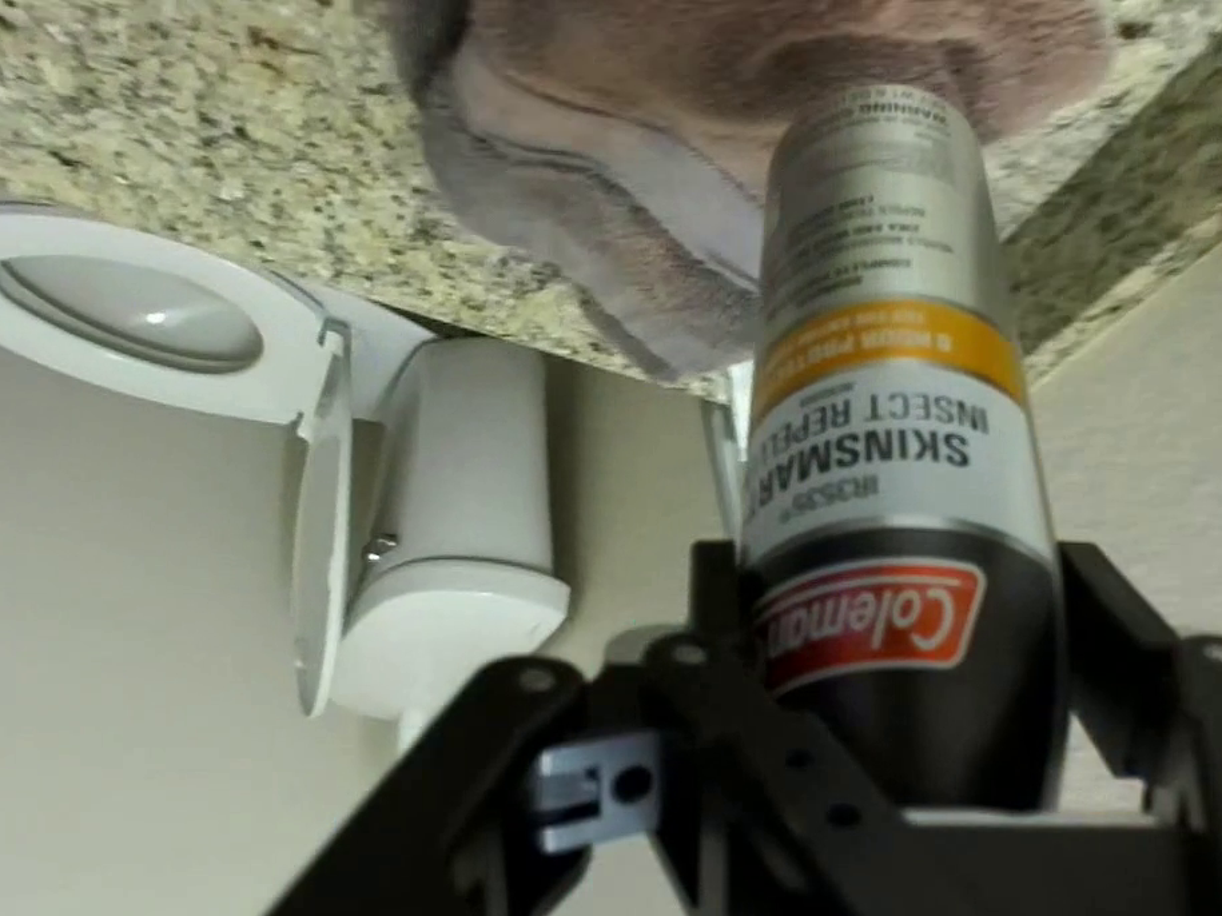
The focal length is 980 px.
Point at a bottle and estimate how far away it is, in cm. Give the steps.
Pixel: (888, 389)
Endpoints: (743, 486), (1033, 433)
Span in pixels = √((1033 − 743)² + (486 − 433)²) = 295 px
Physical span ≈ 4.9 cm
Depth = focal length × physical span ÷ span in pixels = 980 × 4.9 ÷ 295 = 16.3 cm
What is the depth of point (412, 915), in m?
0.082
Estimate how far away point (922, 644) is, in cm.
13.2
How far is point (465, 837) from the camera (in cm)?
9.2
